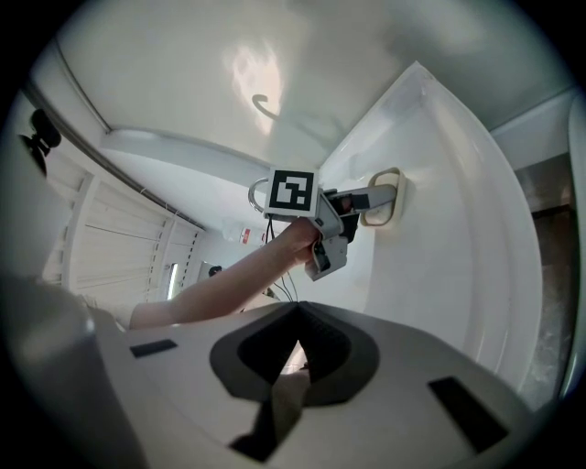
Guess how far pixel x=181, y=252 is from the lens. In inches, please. Approx. 133.9 inches.
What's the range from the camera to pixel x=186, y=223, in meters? Approx. 2.900 meters.
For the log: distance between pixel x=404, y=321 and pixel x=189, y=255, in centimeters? Approx. 549.1 centimeters.
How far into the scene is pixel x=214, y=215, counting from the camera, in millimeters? Approx. 1792 millimeters.
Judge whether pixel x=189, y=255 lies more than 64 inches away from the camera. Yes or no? Yes.
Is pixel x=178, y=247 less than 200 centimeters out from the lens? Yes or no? No.
